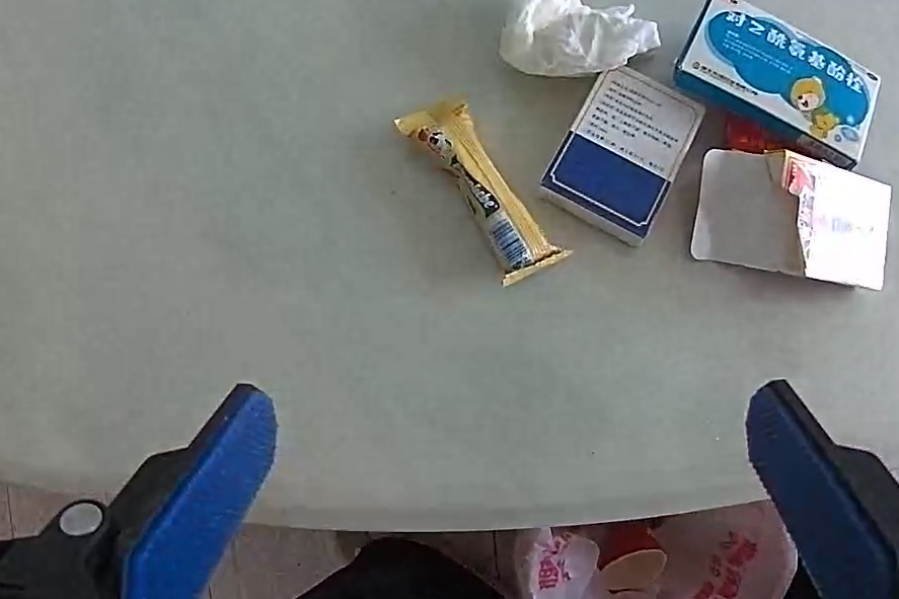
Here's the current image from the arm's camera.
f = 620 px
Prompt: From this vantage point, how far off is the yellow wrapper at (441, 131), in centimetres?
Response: 31.7 centimetres

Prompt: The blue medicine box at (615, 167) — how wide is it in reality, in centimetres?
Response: 5.9 centimetres

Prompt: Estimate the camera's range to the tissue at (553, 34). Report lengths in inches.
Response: 12.2 inches

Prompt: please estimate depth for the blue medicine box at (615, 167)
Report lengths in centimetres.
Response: 31.2 centimetres

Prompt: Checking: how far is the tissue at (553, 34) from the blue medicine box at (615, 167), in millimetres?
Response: 75 millimetres

